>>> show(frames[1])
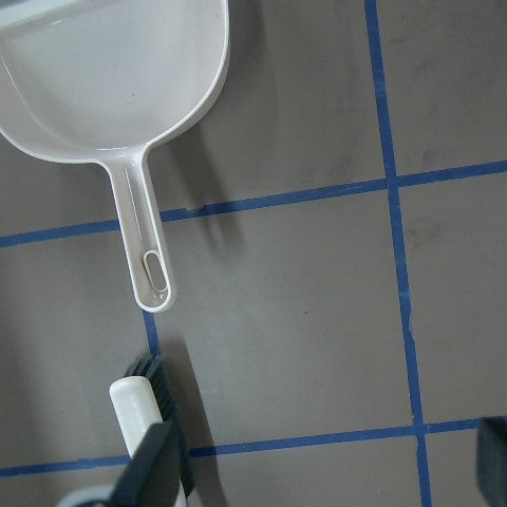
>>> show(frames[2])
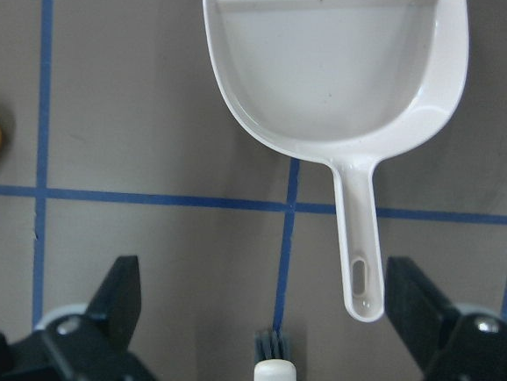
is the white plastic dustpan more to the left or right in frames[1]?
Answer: Left.
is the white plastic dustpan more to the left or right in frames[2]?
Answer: Right.
